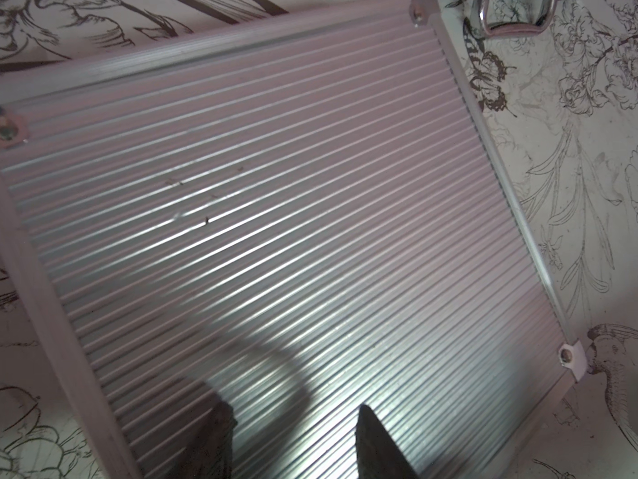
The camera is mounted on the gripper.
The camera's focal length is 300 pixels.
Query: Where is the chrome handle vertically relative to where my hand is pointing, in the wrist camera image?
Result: Up by 0.127 m
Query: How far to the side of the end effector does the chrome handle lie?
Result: Right by 0.175 m
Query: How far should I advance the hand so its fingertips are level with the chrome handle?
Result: 0.242 m
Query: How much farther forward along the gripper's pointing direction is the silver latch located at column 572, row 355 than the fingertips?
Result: 0.057 m
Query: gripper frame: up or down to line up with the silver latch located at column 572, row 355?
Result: Down
